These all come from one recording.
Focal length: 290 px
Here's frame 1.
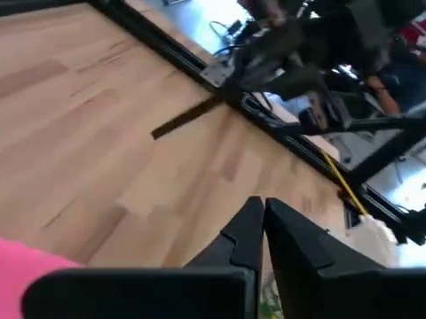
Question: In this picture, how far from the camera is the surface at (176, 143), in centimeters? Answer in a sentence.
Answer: I'd say 50.2 centimetres.

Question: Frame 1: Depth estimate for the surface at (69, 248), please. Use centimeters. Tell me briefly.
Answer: 30.9 centimetres.

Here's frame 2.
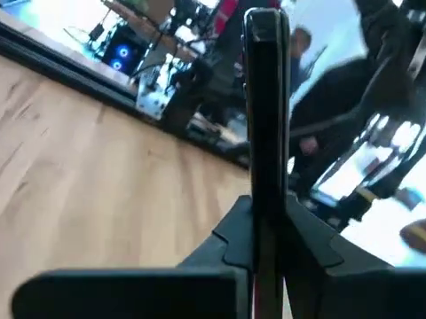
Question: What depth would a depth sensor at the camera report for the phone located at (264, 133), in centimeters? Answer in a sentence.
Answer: The phone located at (264, 133) sits about 7.9 centimetres away.

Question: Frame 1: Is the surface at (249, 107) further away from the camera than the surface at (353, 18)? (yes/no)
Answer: Yes.

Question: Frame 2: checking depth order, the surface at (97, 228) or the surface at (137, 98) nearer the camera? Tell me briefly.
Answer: Closer: the surface at (97, 228)

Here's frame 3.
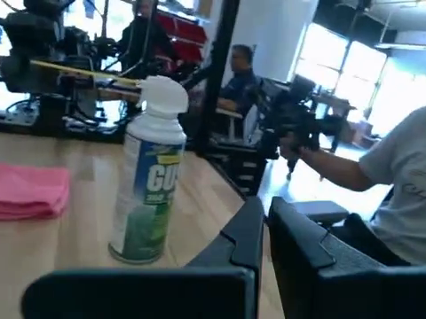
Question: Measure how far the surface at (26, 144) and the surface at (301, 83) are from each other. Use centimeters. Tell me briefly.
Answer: Best guess: 61.5 centimetres.

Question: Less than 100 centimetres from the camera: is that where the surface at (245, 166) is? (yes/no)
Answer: Yes.

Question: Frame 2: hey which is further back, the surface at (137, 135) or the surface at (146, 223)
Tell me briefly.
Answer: The surface at (137, 135).

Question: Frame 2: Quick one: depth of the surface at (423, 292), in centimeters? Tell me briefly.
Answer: Around 3.2 centimetres.

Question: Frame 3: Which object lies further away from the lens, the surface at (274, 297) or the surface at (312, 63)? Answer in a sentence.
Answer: The surface at (312, 63) is further away.

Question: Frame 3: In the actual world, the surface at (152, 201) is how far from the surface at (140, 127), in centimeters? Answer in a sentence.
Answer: They're about 8.3 centimetres apart.

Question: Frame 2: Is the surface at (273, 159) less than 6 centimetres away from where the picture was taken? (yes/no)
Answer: No.

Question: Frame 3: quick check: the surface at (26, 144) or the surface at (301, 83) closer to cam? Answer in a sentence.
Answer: The nearer one is the surface at (26, 144).

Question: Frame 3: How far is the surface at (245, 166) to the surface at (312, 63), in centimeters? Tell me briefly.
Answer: Straight line: 340.5 centimetres.

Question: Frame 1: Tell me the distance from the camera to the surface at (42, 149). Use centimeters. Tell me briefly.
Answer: Roughly 36.7 centimetres.

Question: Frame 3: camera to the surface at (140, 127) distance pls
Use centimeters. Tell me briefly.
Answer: About 30.8 centimetres.

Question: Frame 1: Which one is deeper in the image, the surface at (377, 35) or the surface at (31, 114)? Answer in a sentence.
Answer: The surface at (31, 114) is farther.

